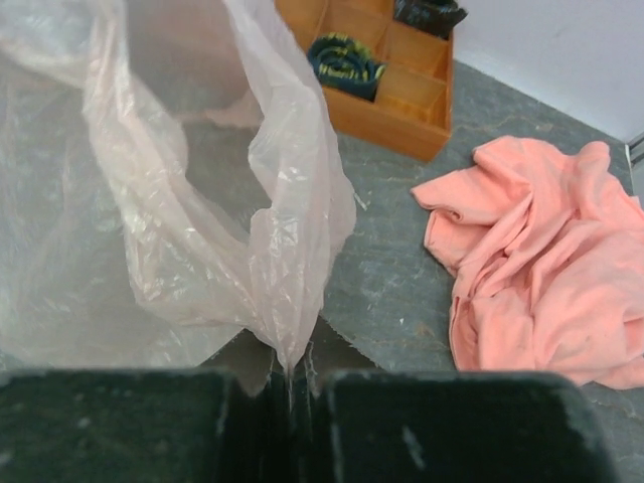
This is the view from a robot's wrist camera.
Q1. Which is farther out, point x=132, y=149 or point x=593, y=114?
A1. Point x=593, y=114.

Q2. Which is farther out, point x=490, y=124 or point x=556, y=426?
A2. Point x=490, y=124.

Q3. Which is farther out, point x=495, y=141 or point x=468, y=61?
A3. Point x=468, y=61.

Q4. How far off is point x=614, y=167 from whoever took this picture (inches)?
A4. ~25.0 inches.

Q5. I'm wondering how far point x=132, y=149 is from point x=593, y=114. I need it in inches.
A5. ~29.9 inches.

